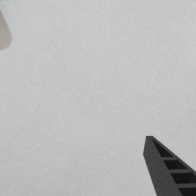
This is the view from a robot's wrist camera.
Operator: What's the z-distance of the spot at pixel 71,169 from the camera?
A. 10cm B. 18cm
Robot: B
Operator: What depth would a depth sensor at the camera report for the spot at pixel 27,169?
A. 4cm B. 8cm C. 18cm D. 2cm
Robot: C
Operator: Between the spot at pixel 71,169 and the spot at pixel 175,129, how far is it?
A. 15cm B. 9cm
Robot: B
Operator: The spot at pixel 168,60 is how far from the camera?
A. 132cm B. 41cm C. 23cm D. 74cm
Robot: C
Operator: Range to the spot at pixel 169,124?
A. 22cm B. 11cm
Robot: A
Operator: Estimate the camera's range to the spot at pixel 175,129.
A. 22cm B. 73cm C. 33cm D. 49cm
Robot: A
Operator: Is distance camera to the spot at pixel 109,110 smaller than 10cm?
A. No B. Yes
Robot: A
